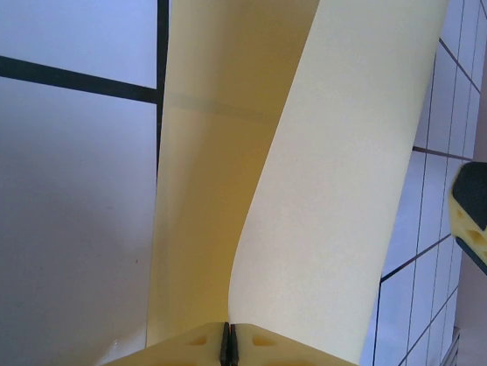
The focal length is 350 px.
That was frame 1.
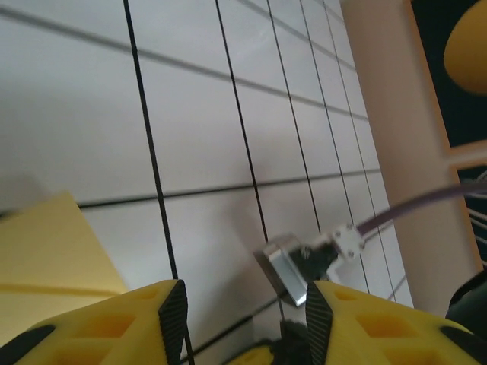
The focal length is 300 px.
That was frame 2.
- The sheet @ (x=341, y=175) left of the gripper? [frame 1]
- No
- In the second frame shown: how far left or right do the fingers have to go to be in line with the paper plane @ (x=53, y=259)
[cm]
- Left 9.1 cm
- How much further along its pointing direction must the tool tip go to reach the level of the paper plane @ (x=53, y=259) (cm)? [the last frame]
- 4.1 cm
